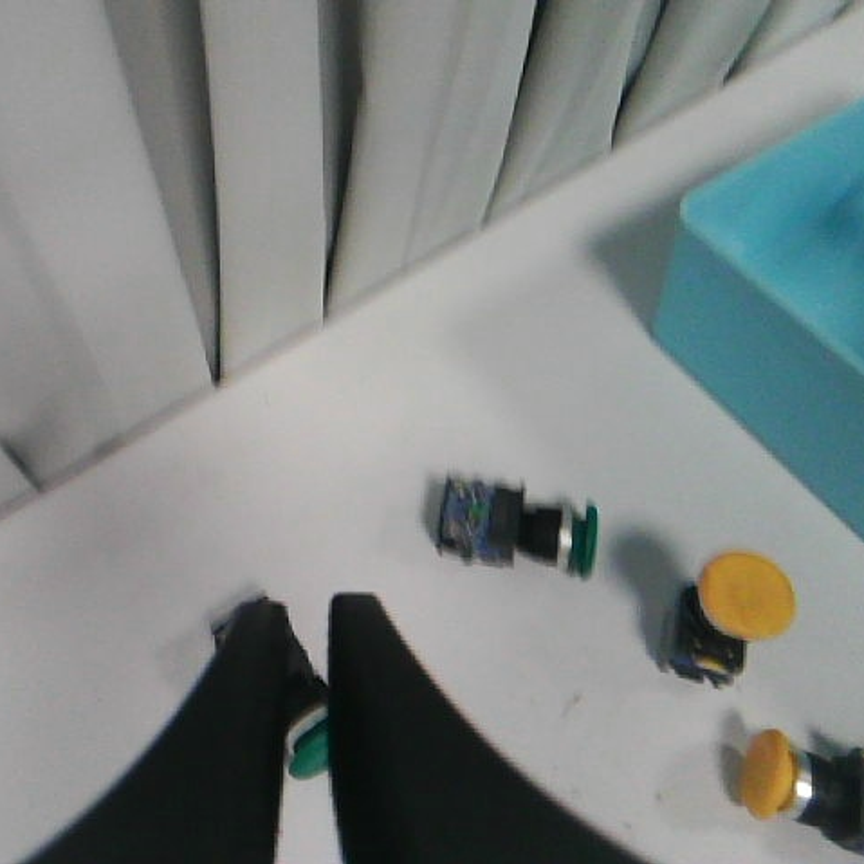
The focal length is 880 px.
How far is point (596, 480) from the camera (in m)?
0.487
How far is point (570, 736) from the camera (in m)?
0.420
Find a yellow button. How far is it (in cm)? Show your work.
Location: (744, 590)
Edges: (698, 596), (794, 596)
Apparent size = 794 − 698 = 96 px
Actual size ≈ 3.8 cm
Depth = focal length × actual size / apparent size = 880 × 3.8 / 96 = 34.8 cm
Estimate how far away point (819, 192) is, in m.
0.530
